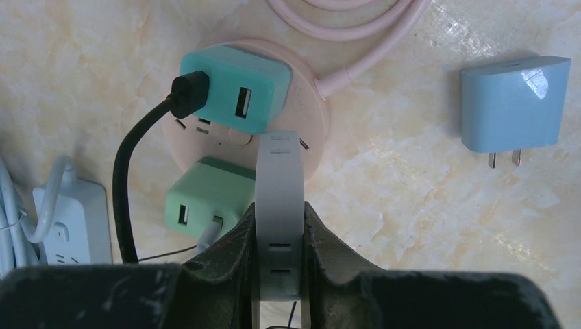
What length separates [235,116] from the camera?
13.6 cm

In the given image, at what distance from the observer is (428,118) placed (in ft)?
0.592

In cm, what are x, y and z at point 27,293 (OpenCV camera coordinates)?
(-2.9, 1.4, 3.3)

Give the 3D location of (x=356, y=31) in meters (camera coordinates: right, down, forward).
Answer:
(0.037, -0.076, 0.165)

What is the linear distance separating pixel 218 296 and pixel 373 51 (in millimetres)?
154

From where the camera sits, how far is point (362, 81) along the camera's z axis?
0.179 m

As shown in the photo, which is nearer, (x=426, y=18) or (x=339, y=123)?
(x=426, y=18)

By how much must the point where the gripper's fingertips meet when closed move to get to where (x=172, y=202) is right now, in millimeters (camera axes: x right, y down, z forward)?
(-57, -2, 3)

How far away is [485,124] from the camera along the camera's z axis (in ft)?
0.498

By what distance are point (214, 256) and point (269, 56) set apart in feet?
0.353

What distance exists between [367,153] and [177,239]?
0.586 feet

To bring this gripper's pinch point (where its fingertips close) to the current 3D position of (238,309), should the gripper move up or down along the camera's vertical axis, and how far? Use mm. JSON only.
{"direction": "down", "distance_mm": 19}

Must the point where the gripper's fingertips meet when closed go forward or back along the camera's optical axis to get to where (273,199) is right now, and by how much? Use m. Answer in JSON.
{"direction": "back", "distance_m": 0.043}

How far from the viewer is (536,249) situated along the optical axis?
0.205 metres

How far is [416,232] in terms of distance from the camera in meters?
0.215

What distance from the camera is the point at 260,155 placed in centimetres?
11.3

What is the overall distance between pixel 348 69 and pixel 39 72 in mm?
221

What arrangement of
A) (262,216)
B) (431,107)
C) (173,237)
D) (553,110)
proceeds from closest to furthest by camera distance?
(262,216) → (553,110) → (431,107) → (173,237)

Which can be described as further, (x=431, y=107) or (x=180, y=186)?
(x=431, y=107)

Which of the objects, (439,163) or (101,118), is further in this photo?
(101,118)

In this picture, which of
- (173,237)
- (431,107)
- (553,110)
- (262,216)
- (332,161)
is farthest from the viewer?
(173,237)

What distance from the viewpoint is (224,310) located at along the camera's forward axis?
63 millimetres

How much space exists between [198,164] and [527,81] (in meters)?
0.175

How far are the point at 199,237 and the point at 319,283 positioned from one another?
0.296ft

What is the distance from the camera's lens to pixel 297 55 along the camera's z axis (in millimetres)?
179

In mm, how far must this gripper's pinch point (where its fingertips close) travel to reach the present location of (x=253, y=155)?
44

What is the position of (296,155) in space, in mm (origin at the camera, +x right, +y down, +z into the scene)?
(2, -4, 114)
